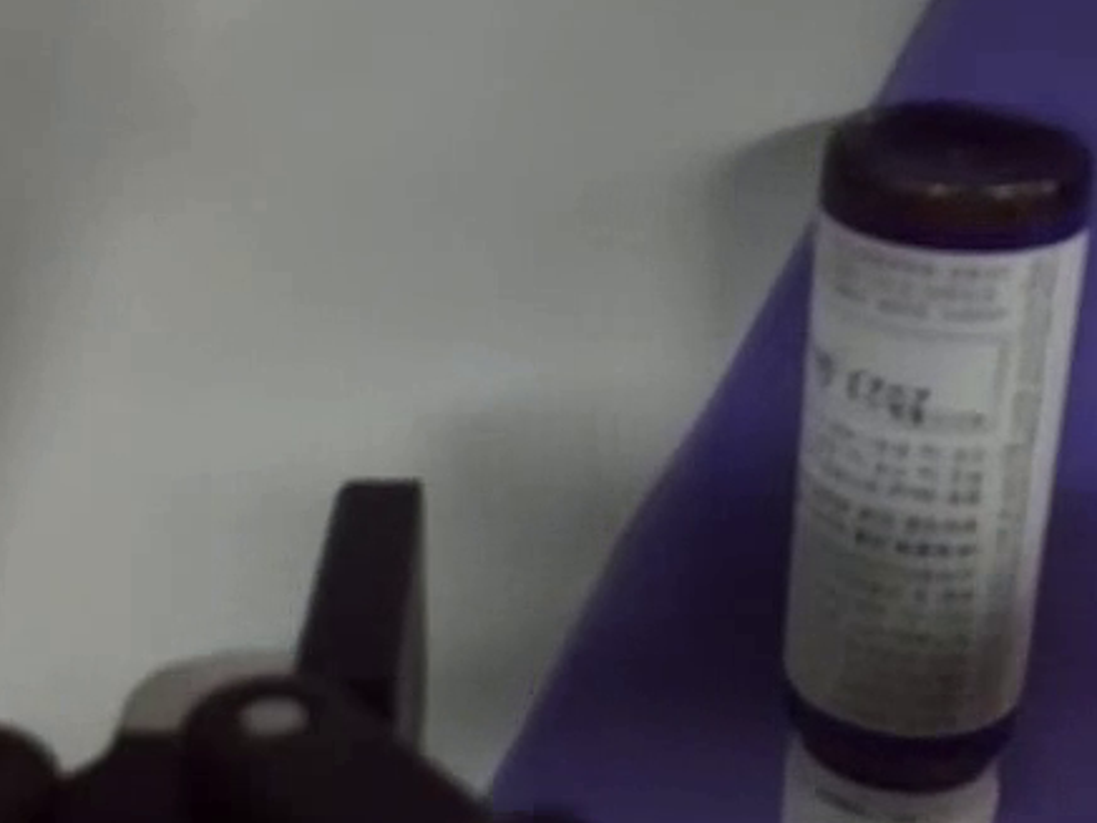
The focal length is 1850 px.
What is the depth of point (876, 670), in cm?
17.8
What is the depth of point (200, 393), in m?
0.195
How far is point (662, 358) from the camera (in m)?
0.191
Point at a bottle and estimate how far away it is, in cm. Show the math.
Pixel: (929, 476)
Endpoints: (794, 486), (1048, 520)
Apparent span = √((1048 - 794)² + (520 - 486)²) = 256 px
Actual span ≈ 2.4 cm
Depth = focal length · actual span / apparent span = 1850 · 2.4 / 256 = 17.3 cm
